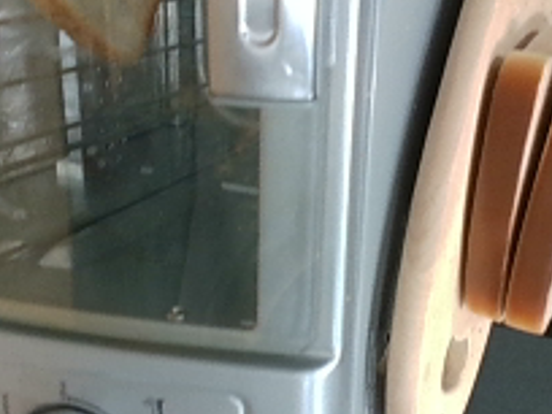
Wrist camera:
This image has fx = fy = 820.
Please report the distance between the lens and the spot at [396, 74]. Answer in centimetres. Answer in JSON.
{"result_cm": 22.3}

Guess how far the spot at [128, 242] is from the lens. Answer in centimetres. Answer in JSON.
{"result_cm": 28.3}

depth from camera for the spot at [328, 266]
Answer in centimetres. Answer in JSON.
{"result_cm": 22.0}

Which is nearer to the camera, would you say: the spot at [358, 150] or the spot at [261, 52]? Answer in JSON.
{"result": "spot at [261, 52]"}

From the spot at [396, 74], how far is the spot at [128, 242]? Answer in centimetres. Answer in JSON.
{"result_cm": 11.3}

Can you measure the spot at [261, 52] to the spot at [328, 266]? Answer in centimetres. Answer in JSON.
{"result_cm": 8.1}

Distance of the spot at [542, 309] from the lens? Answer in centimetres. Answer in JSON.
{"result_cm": 24.4}

